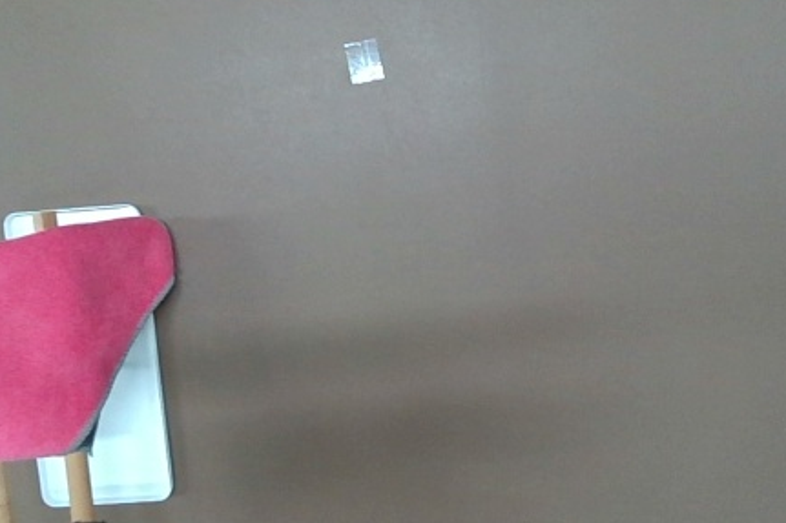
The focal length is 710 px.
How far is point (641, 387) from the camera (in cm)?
55.3
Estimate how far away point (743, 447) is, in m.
0.558
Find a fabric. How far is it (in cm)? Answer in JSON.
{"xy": [42, 310], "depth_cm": 43.9}
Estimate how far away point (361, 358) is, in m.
0.555
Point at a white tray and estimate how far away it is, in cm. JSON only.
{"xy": [132, 472], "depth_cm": 56.6}
